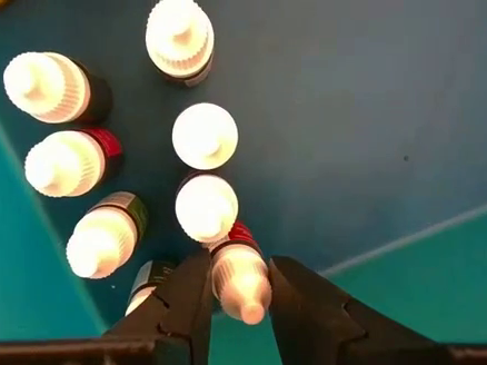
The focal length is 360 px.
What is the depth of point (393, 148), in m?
0.133
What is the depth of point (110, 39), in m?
0.121
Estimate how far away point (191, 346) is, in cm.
6.3
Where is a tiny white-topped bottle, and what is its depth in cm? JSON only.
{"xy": [206, 199], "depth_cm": 9.4}
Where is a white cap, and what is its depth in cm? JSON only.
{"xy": [46, 81], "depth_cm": 8.3}
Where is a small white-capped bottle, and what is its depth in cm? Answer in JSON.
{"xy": [110, 228], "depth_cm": 9.8}
